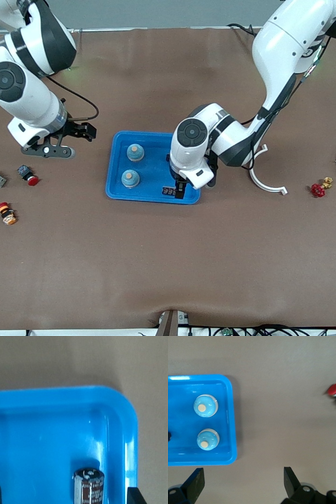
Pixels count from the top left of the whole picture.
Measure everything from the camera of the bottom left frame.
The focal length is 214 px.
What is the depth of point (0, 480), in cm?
22.5
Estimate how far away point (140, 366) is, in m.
0.204
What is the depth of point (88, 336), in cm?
19.7
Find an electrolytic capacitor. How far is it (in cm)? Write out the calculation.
Pixel: (89, 495)
Edge pixels: (73, 496), (103, 496)
Span in the image = 103 - 73 = 30 px
Actual span: about 2.8 cm
Depth = focal length * actual span / span in the image = 214 * 2.8 / 30 = 20.0 cm
